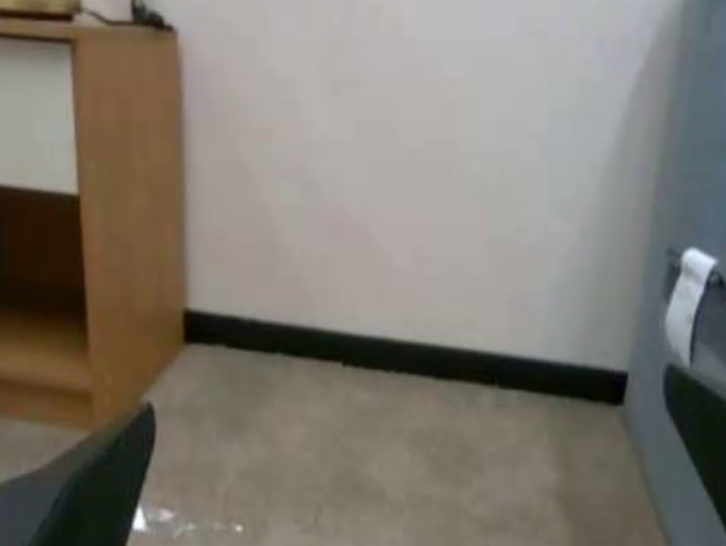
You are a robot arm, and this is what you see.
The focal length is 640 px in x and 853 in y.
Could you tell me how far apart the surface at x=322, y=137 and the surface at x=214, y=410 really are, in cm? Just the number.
40
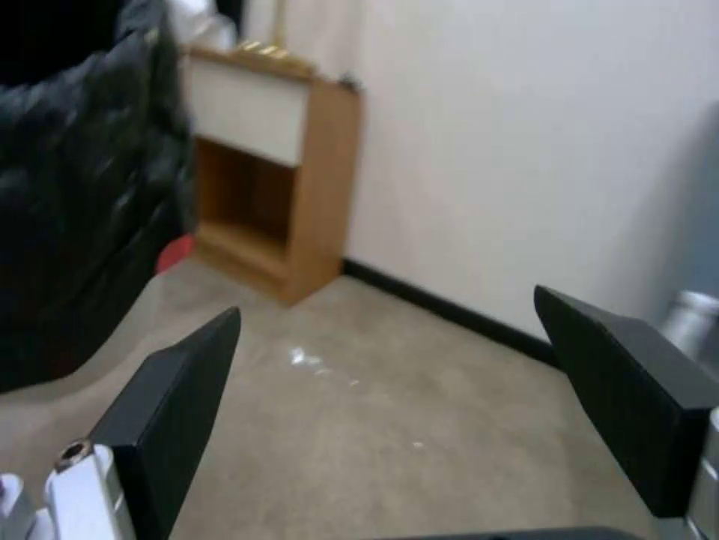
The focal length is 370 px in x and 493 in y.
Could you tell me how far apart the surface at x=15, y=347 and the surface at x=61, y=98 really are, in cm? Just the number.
12
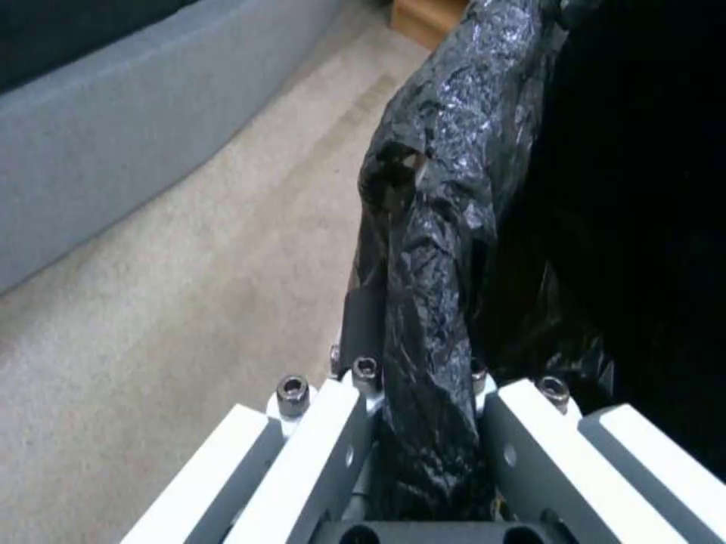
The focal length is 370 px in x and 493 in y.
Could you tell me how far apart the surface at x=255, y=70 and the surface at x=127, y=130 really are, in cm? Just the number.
27
